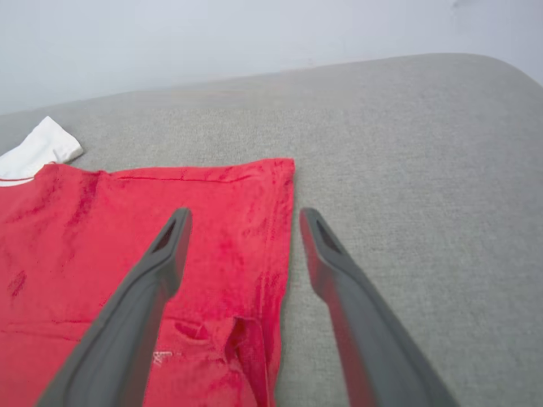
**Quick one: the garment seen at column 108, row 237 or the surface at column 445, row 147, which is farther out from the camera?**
the surface at column 445, row 147

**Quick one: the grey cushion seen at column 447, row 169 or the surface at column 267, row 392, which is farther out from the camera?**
the grey cushion seen at column 447, row 169

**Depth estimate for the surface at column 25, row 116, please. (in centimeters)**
45.9 centimeters

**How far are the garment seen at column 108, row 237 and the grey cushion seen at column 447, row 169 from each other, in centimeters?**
30.5 centimeters

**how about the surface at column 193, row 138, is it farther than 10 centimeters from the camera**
yep

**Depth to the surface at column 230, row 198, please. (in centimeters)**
24.5 centimeters

